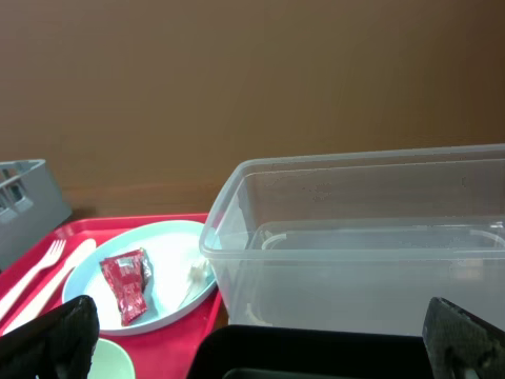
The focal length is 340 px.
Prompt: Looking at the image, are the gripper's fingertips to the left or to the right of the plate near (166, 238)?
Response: right

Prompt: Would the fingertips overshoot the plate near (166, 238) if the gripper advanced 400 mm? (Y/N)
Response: Y.

